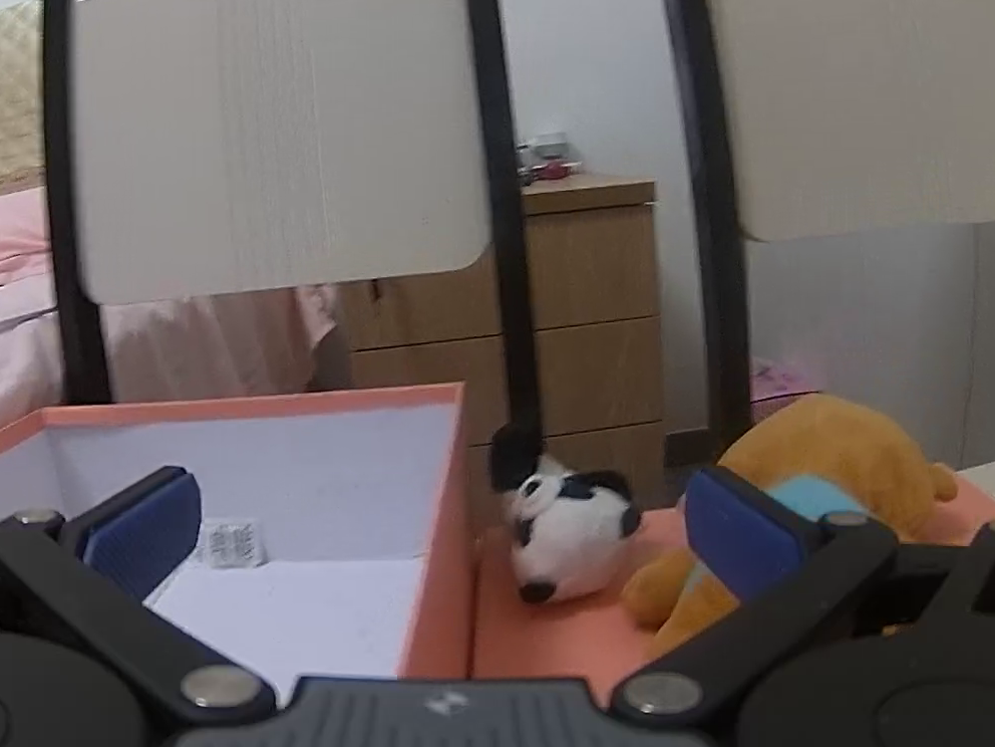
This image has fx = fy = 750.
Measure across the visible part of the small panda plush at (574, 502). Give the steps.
Real size ~ 6.0 cm
Opposite edges: (504, 520), (630, 489)
Size in pixels = sqrt((630 - 504)**2 + (520 - 489)**2) = 130 px
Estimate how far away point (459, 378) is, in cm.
90.9
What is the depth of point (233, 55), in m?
0.467
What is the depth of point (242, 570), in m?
0.451
